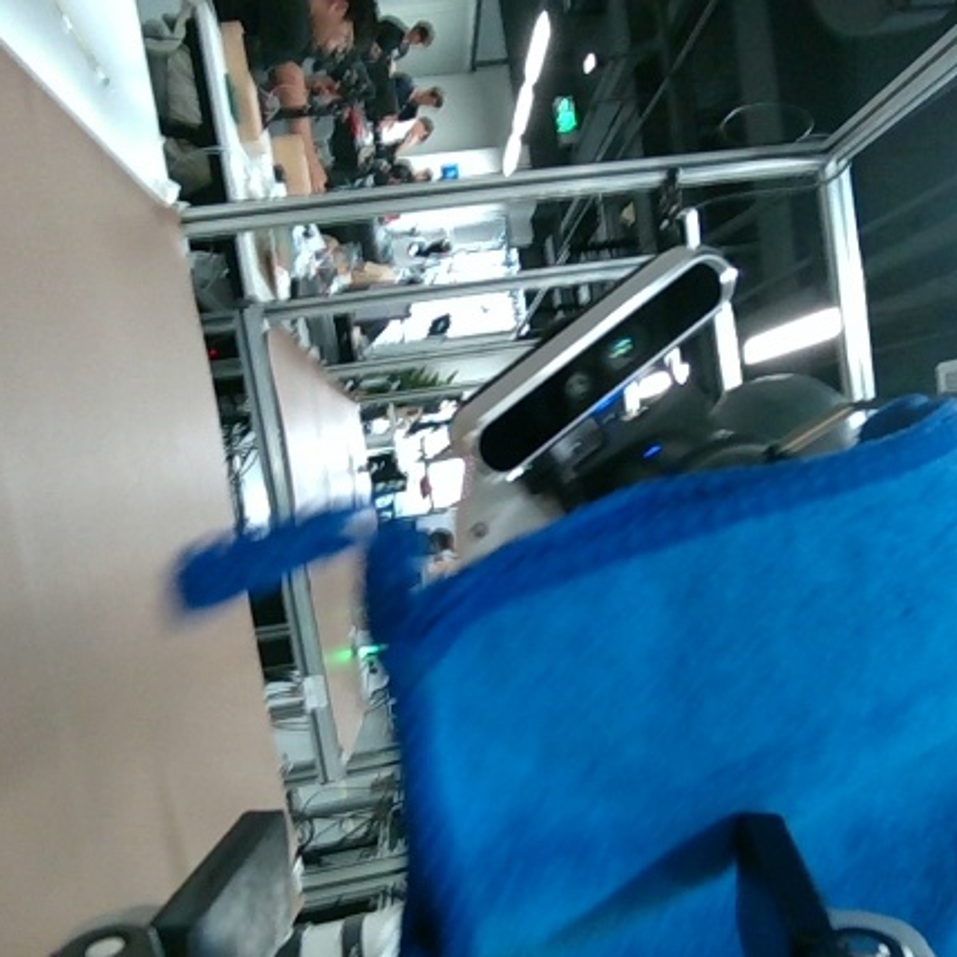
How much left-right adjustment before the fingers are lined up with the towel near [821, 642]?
right: 5.6cm
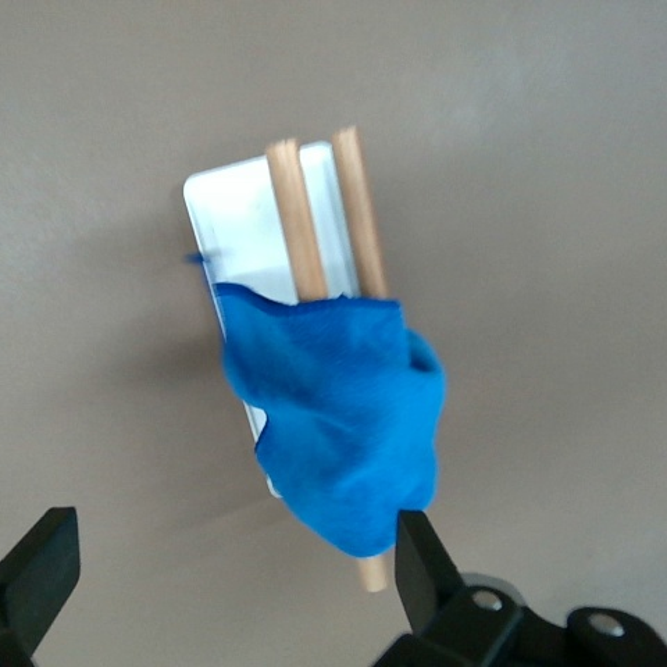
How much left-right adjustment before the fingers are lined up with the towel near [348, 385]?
right: 4.7cm
